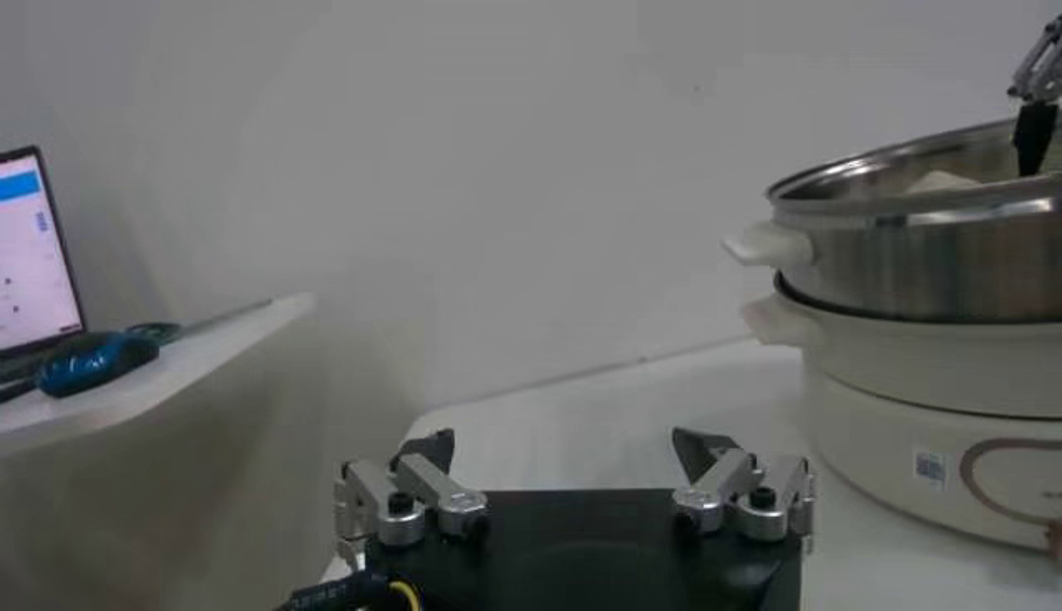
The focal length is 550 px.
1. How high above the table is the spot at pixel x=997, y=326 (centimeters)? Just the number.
14.8
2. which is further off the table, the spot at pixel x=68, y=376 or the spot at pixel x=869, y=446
spot at pixel x=68, y=376
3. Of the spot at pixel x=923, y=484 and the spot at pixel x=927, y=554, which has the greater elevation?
spot at pixel x=923, y=484
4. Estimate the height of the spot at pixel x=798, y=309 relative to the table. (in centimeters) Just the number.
14.1
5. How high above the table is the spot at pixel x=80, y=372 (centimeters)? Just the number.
22.6
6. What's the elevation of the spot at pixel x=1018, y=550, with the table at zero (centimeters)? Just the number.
0.0
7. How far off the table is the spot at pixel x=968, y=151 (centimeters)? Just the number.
20.1
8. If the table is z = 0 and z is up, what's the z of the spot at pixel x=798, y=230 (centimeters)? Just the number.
19.8
